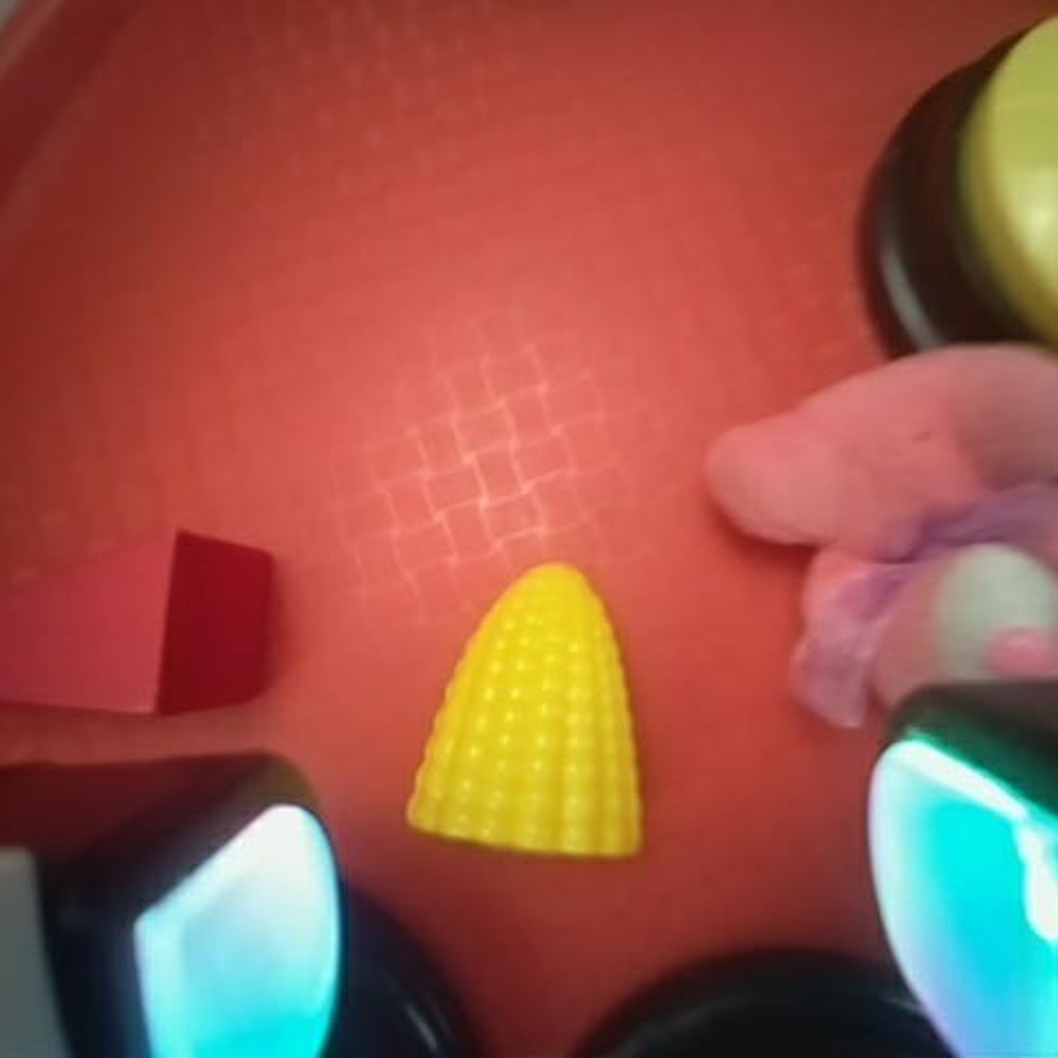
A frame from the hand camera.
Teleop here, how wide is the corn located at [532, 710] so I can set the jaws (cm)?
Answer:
2.9 centimetres
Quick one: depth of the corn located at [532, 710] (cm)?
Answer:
10.4 centimetres
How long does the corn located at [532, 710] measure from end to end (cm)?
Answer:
4.2 centimetres
